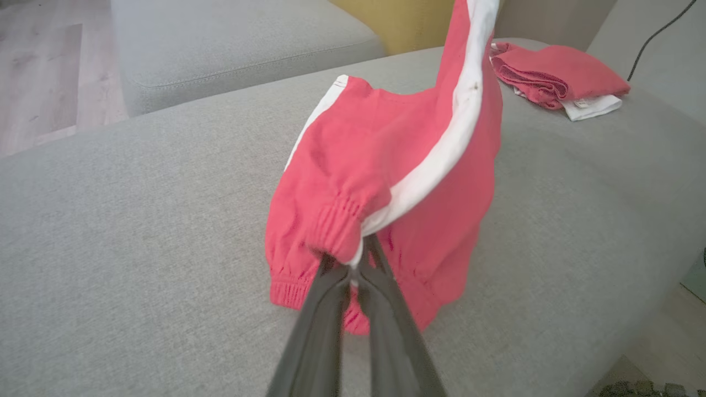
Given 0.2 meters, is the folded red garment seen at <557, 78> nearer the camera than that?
No.
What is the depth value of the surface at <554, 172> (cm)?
Roughly 29.1 centimeters.
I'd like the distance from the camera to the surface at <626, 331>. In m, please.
Roughly 0.219 meters.
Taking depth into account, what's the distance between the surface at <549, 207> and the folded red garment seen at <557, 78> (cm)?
Roughly 19.9 centimeters.
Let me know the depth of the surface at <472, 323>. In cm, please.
Roughly 20.0 centimeters.
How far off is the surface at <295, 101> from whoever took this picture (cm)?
Roughly 35.0 centimeters.
